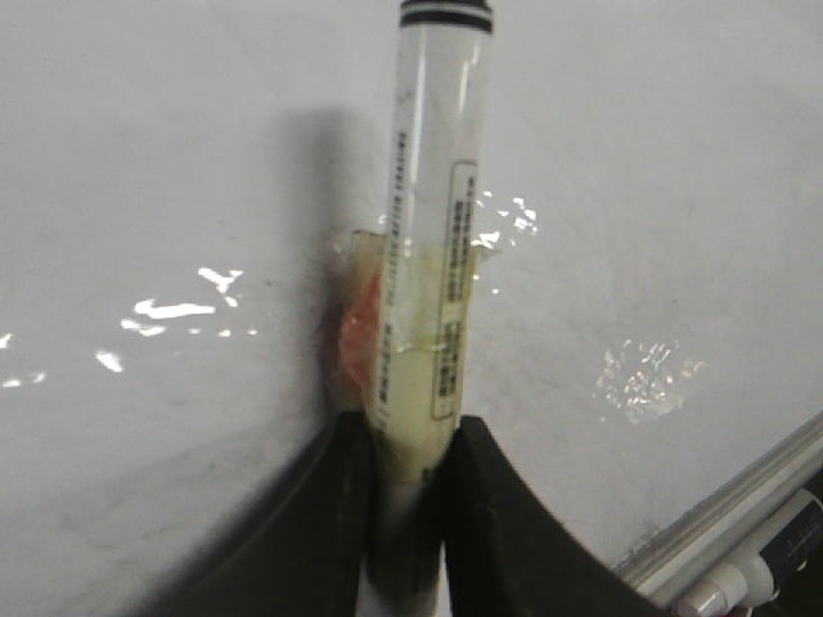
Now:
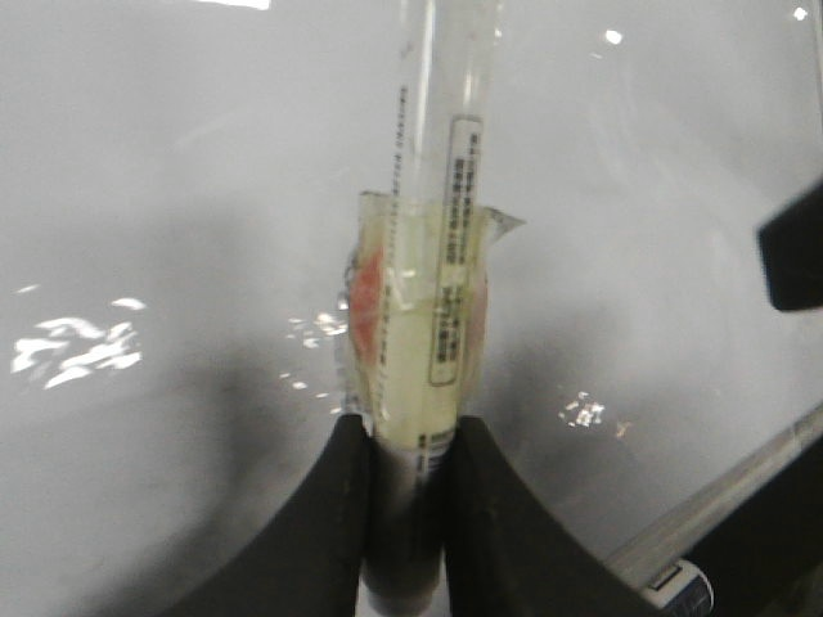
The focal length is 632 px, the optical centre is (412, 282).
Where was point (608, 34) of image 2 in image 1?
out of view
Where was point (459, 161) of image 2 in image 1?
moved
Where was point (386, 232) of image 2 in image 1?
moved
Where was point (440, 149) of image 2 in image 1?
moved
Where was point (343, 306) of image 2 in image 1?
hidden
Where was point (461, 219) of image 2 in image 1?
moved
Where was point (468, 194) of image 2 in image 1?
moved
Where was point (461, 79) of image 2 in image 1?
moved
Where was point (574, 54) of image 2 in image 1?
out of view
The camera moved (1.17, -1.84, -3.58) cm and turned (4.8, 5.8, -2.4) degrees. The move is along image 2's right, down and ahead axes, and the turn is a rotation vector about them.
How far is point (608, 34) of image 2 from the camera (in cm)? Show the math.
Match in image 1: out of view, so can't triangulate
Depth by eye ≈ 27.6 cm
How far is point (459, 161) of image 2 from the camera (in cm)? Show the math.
Match in image 1: it moved, so can't triangulate
Depth by eye ≈ 9.9 cm
